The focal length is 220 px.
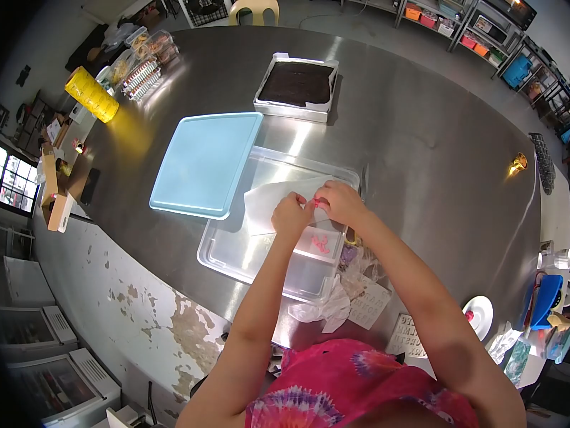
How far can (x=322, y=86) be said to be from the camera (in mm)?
515

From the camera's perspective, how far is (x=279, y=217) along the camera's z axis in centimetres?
44.1

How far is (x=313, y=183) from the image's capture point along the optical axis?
0.513 m

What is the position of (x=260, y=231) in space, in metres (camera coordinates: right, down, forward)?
(-0.055, 0.040, 0.484)

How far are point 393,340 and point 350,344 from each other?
128mm

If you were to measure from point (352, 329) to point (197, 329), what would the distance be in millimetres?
1211

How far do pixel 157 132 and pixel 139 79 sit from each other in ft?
0.848

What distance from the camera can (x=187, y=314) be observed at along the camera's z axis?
1.256 meters

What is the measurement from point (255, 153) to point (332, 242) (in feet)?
0.939

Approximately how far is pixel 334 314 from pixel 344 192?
25.5 centimetres

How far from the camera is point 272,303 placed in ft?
1.179

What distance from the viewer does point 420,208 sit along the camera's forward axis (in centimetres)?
151.4

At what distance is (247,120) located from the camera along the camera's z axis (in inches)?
20.73

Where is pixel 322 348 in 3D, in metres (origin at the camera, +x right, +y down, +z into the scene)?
(0.072, 0.281, 0.391)

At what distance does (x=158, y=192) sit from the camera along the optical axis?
538mm

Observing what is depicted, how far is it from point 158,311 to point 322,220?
1474 mm

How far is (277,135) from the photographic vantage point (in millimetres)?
1717

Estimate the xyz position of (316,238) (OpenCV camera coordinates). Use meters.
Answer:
(0.069, 0.054, 0.480)
